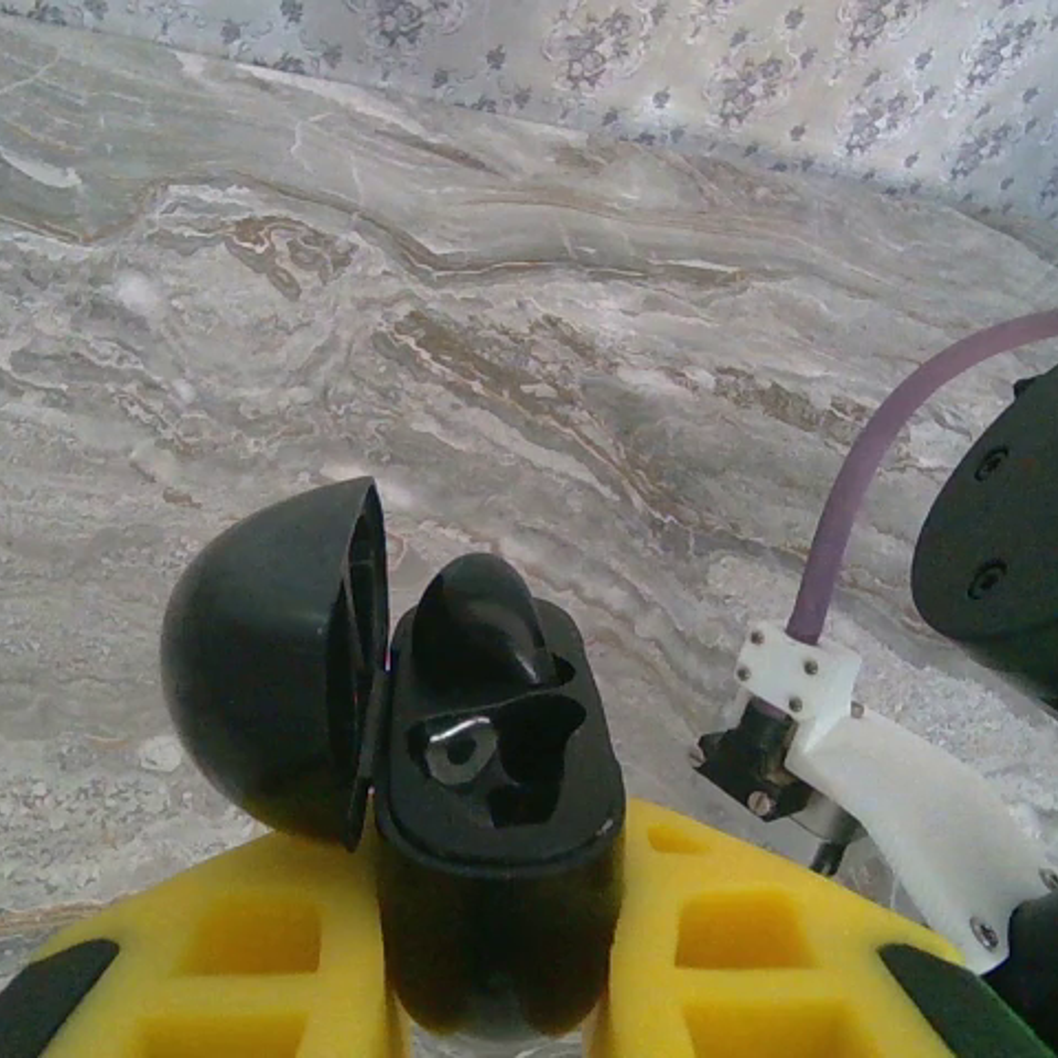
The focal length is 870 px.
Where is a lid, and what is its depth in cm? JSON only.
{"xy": [278, 616], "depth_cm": 6.8}
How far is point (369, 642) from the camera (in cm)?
8.3
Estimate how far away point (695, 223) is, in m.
0.487
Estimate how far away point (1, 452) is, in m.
0.255
